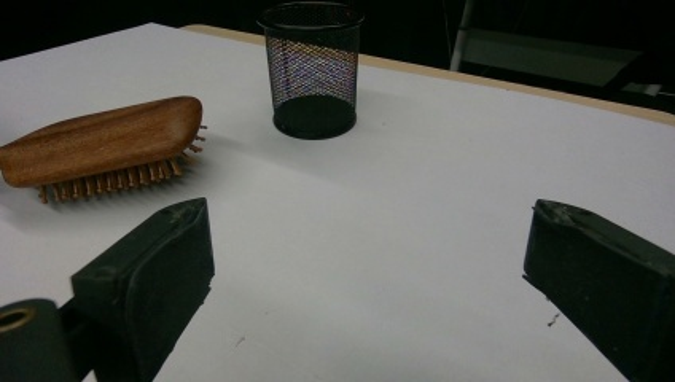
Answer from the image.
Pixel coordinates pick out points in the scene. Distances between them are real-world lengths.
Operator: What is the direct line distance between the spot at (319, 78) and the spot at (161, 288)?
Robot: ~24.6 centimeters
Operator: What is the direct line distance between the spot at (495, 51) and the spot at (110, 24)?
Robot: ~155.8 centimeters
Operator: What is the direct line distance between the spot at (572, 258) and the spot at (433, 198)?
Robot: ~18.5 centimeters
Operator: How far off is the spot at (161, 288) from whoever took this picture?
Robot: 6.4 centimeters.
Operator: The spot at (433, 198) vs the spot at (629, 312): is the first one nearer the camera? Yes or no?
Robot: No
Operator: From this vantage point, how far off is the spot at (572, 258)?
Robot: Around 7.5 centimeters.
